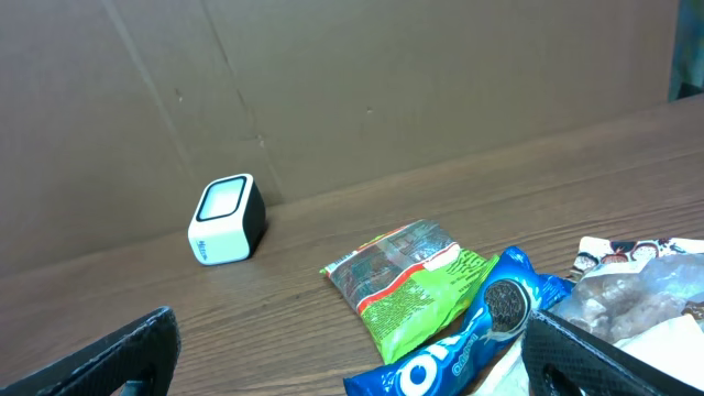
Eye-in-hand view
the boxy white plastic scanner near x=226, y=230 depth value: 49.5 cm.
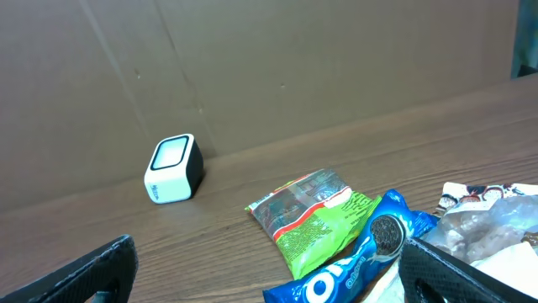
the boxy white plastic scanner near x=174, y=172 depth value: 49.6 cm.
